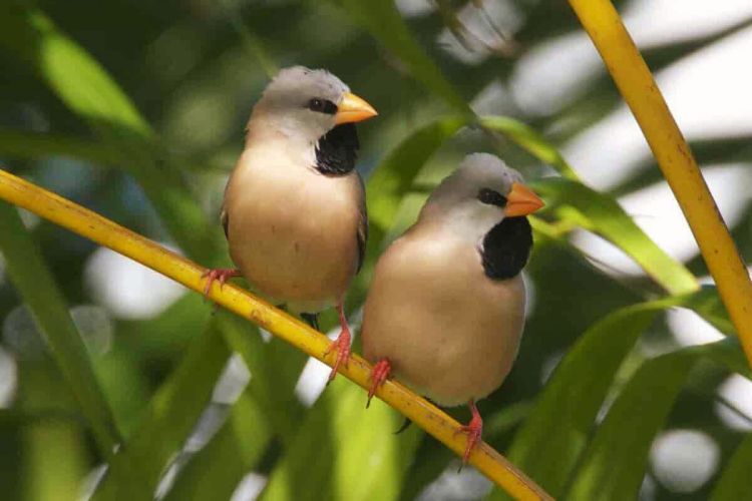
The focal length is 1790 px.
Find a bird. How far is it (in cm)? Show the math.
Position in the image: (298, 198)
Edges: (301, 66), (331, 379)
Apparent size = sqrt((331 - 301)**2 + (379 - 66)**2) = 314 px
True size ~ 8.4 cm
Distance from the camera = focal length * true size / apparent size = 1790 * 8.4 / 314 = 47.9 cm
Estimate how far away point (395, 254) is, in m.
0.458
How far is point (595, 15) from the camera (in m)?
0.389
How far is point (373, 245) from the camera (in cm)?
50.8
